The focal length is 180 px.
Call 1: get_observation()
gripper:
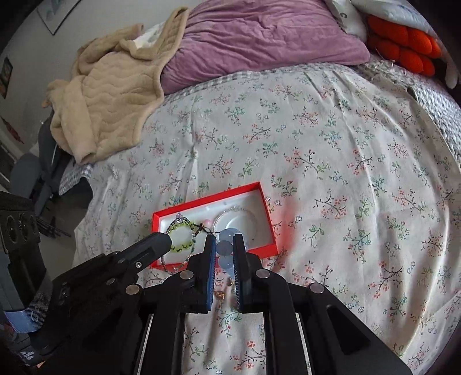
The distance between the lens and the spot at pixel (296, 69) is 0.414m.
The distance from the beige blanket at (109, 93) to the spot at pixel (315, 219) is 0.905m.
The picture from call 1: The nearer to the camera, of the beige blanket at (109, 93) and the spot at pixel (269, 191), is the spot at pixel (269, 191).
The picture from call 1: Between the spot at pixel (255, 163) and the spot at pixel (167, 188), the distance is 0.195m.
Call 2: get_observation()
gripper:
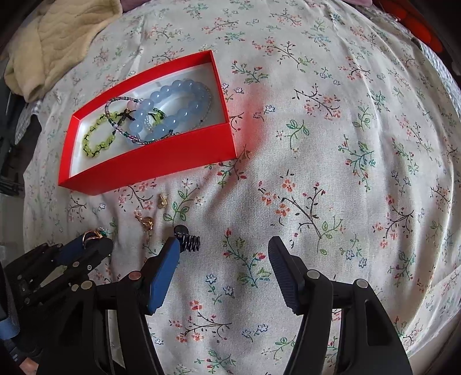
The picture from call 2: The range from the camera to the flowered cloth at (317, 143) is 0.144m.
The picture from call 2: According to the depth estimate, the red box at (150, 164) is 0.138m from the camera.
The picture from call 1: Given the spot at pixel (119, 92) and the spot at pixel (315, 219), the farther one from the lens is the spot at pixel (119, 92).
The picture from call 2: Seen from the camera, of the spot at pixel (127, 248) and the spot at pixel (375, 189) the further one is the spot at pixel (127, 248).
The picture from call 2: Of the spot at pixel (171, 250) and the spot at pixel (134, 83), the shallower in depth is the spot at pixel (171, 250).
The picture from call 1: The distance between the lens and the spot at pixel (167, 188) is 0.375m.
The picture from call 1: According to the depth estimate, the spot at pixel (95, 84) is 0.570m from the camera.
